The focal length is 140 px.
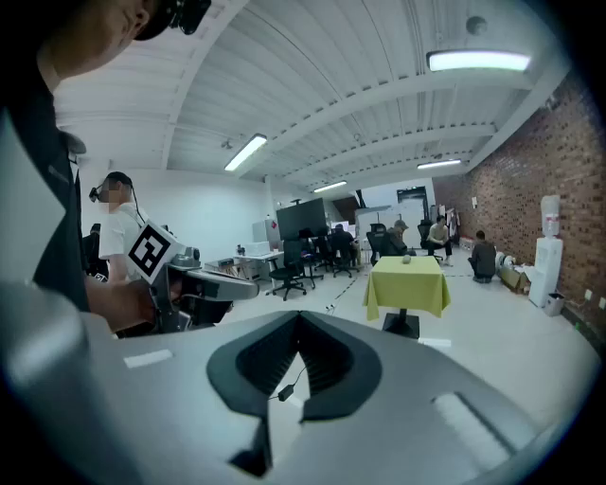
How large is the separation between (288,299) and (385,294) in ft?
5.547

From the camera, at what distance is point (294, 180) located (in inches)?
179.15

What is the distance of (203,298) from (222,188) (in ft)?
12.139

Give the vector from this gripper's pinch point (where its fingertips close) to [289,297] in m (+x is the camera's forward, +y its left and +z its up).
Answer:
(2.315, 0.232, -0.960)

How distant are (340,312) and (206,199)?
3.459 metres

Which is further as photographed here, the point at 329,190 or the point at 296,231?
the point at 329,190

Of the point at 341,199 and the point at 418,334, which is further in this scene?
the point at 341,199

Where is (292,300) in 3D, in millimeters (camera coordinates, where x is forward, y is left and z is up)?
(2317, 181, -1021)

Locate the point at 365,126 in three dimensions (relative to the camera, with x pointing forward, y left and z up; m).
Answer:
(2.059, -1.154, 2.091)

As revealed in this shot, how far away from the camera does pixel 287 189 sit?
4.487 m

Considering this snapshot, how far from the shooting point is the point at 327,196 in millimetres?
5602

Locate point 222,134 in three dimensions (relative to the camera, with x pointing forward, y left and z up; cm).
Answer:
(184.6, 133.7, 177.5)

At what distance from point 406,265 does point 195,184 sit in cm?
397.2

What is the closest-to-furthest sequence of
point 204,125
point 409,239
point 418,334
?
point 418,334, point 204,125, point 409,239

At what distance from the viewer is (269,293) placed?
105.43 inches

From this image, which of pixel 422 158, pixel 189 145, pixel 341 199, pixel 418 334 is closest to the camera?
pixel 418 334

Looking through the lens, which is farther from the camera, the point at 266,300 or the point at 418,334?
the point at 266,300

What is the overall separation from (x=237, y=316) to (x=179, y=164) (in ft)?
10.557

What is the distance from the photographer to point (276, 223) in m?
3.522

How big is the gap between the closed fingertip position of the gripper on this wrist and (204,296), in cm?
15.0

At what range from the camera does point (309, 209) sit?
2.693m

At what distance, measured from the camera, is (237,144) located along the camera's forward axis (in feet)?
7.326

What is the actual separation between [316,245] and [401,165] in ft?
11.802

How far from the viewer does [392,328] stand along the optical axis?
123.2 cm

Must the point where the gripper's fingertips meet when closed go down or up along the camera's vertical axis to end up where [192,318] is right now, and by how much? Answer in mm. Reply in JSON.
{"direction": "down", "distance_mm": 66}

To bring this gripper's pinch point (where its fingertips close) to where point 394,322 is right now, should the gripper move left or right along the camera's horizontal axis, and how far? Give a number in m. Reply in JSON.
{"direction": "right", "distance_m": 1.034}

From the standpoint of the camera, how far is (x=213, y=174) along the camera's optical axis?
2.922 meters
